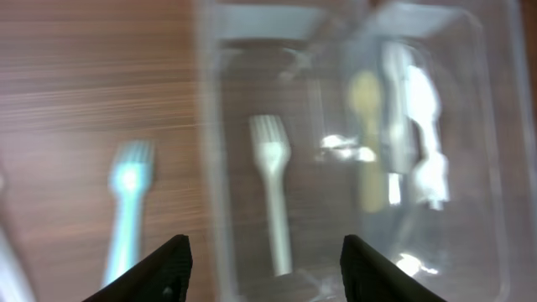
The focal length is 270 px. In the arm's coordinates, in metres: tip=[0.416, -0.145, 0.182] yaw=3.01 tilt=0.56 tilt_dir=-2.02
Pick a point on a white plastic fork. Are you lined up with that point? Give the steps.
White plastic fork: pixel (131, 174)
Going straight down, the gripper lands at: (231, 197)
Offset right in the picture: about -0.096 m
Offset up in the picture: about 0.023 m
Picture right, in the arm's axes = (cos(yaw), sin(yaw)) = (cos(3.01), sin(3.01)) = (-0.991, 0.131)
Picture up, in the arm's axes = (-sin(yaw), cos(yaw)) = (-0.131, -0.991)
Move = offset right * picture right + offset up * picture up = -0.096 * (-0.991, 0.131) + 0.023 * (-0.131, -0.991) = (0.092, -0.035) m
Goal = tip + move = (0.416, -0.145) + (0.092, -0.035) = (0.508, -0.180) m
Length of the move = sqrt(0.092^2 + (-0.035)^2) = 0.098 m
Lined up (within 0.02 m)? 0.098 >= 0.02, so no
